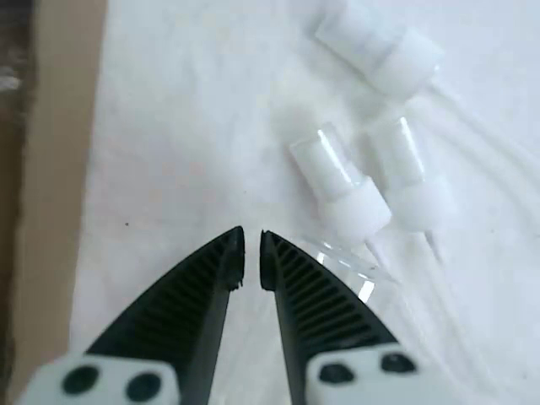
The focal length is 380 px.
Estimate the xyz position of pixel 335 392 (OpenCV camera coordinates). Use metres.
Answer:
(0.011, 0.036, 0.071)

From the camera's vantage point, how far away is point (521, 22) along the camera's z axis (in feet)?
0.553

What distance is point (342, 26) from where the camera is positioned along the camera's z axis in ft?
0.500

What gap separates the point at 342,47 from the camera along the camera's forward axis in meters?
0.153

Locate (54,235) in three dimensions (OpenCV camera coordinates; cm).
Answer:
(-8.6, 1.3, 14.7)

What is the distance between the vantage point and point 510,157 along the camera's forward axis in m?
0.166

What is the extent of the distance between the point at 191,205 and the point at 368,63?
0.091 meters

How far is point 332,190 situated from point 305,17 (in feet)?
0.234

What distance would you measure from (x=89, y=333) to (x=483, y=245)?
16.7 cm

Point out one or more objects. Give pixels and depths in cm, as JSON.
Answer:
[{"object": "cardboard box", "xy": [59, 126], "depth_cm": 14.5}]

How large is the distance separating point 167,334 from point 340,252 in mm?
88

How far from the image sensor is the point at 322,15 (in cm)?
15.5

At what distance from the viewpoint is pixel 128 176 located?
14.9cm

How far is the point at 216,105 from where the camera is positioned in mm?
152

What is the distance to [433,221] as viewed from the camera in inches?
6.25
